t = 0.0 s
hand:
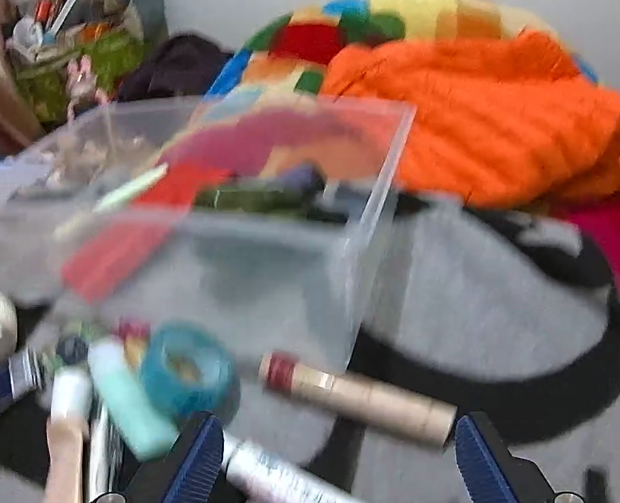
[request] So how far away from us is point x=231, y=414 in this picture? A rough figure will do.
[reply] 17 cm
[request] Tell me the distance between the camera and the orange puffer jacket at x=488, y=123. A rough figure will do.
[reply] 45 cm
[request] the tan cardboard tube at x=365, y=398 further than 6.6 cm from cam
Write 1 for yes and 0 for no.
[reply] 1
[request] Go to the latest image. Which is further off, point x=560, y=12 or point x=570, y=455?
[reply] point x=560, y=12
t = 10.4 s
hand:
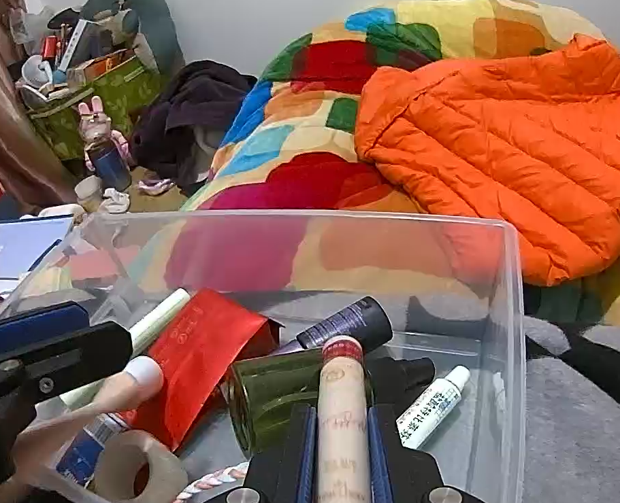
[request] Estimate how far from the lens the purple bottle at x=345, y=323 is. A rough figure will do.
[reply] 20 cm
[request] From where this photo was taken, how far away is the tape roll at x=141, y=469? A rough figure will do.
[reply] 16 cm
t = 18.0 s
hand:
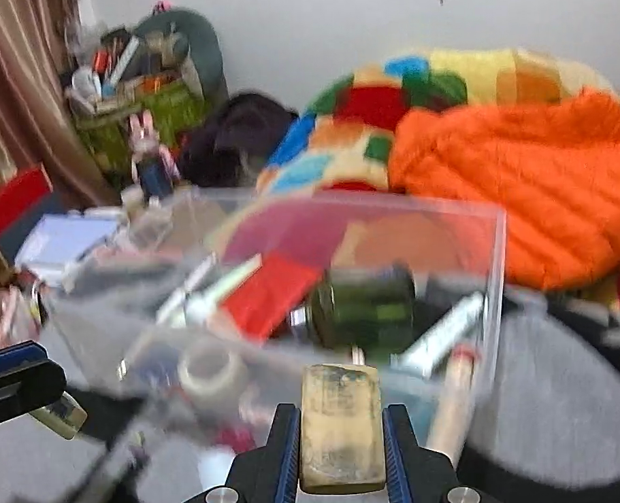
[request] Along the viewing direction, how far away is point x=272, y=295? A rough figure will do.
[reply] 29 cm
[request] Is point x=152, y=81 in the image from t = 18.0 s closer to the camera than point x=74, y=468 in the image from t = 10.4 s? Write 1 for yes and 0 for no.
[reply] 0
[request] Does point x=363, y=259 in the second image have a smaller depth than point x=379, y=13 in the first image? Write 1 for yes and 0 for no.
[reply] 1
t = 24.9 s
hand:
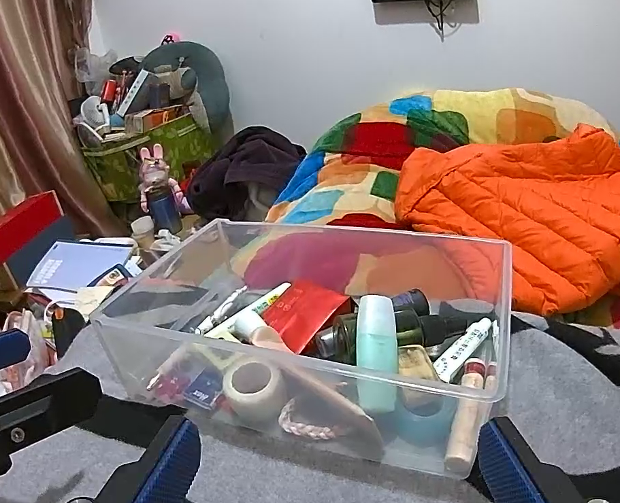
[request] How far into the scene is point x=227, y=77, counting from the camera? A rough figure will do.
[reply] 192 cm
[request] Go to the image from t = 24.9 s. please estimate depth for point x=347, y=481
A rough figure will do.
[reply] 20 cm
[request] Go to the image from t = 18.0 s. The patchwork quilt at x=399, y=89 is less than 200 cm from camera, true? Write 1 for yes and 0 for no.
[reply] 1
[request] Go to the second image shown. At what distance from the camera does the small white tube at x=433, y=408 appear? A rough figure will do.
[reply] 17 cm
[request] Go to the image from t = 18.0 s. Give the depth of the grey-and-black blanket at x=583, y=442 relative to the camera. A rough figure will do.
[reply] 17 cm
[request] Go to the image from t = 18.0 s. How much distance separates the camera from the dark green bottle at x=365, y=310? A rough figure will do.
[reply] 24 cm
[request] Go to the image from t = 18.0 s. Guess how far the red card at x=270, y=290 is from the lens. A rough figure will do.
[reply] 29 cm
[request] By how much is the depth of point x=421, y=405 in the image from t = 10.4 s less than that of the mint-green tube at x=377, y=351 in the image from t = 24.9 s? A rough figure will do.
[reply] 7 cm
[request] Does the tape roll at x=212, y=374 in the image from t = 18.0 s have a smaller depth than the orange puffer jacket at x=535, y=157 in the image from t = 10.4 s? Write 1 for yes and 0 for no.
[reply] 1
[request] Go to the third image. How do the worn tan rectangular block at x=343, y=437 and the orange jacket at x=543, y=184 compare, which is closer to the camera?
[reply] the worn tan rectangular block
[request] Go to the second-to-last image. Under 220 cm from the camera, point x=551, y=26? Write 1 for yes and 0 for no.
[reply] 1
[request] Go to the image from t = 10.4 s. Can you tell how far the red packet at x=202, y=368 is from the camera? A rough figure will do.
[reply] 20 cm
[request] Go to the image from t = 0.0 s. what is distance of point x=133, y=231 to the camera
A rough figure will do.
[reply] 16 cm
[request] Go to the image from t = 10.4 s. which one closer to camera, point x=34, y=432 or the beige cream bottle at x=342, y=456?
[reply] the beige cream bottle at x=342, y=456
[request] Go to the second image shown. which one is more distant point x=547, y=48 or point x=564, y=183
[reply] point x=547, y=48
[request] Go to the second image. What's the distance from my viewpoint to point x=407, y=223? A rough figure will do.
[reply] 19 cm
